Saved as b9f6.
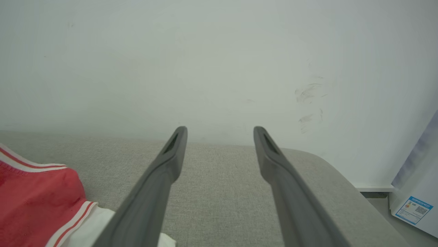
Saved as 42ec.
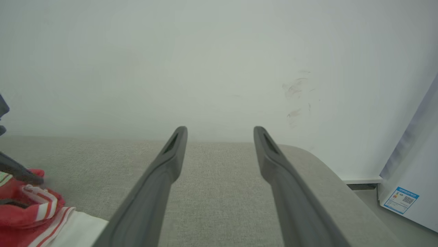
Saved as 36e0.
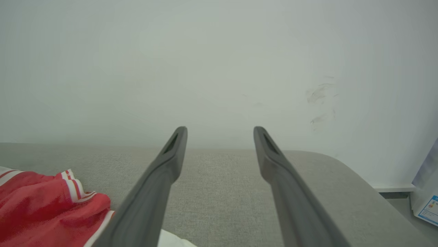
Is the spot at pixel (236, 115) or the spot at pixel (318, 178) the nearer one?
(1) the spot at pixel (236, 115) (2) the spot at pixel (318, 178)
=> (2) the spot at pixel (318, 178)
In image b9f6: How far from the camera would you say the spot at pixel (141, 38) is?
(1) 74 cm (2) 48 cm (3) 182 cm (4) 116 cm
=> (2) 48 cm
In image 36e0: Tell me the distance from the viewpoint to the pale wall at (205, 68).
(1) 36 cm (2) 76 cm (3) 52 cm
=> (3) 52 cm
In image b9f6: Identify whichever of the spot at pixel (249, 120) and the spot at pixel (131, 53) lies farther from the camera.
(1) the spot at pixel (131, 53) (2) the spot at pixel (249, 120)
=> (2) the spot at pixel (249, 120)
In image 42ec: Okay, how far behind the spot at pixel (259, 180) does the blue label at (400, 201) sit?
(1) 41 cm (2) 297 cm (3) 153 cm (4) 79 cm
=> (1) 41 cm
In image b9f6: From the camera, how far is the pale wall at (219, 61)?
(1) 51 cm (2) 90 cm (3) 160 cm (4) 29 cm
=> (1) 51 cm
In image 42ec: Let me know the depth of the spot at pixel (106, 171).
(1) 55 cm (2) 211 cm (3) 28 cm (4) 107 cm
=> (3) 28 cm
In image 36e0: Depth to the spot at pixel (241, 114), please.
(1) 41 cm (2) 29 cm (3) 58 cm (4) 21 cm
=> (3) 58 cm
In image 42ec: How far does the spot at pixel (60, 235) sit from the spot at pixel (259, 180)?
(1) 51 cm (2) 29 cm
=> (2) 29 cm
